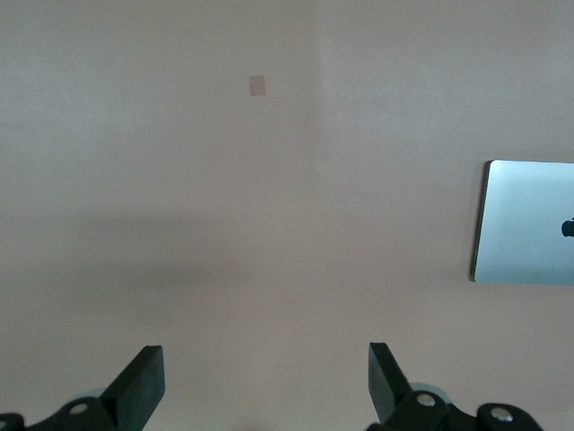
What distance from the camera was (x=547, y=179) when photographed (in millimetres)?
572

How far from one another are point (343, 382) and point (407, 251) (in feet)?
0.88

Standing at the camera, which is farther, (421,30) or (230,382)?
(230,382)

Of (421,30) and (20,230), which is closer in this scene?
(421,30)

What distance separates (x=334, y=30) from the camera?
527 mm

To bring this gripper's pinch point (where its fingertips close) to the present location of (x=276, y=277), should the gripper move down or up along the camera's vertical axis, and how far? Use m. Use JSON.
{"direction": "down", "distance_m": 0.038}

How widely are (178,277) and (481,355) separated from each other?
56.4 cm

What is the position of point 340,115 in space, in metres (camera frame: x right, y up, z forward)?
(0.080, 0.165, 0.550)

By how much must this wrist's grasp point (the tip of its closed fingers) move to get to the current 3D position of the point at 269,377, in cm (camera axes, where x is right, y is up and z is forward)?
(-2.7, -22.6, 46.7)

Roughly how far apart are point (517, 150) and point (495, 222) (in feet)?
0.40

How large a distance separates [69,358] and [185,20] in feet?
1.99

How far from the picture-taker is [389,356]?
0.13m

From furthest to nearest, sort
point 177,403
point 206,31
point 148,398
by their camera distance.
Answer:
1. point 177,403
2. point 206,31
3. point 148,398

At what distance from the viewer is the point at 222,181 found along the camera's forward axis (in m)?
0.56

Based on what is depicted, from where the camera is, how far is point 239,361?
624 mm

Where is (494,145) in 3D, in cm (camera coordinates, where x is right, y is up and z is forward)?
(33.5, 12.0, 56.4)

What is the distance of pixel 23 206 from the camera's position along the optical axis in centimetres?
56.5

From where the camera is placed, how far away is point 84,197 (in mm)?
565

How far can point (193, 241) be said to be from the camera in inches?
22.91

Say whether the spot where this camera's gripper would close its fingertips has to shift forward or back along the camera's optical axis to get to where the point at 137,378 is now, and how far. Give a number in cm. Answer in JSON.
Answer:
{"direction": "back", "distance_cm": 4.1}

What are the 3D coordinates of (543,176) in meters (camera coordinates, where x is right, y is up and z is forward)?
(0.420, 0.071, 0.571)

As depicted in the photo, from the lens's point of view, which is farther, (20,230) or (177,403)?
(177,403)

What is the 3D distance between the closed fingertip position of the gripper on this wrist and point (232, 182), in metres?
0.43

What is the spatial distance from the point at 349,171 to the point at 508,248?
0.31m

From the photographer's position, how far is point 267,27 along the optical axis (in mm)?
523

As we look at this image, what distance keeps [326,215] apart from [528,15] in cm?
43.4

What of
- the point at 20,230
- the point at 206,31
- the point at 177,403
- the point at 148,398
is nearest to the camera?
the point at 148,398
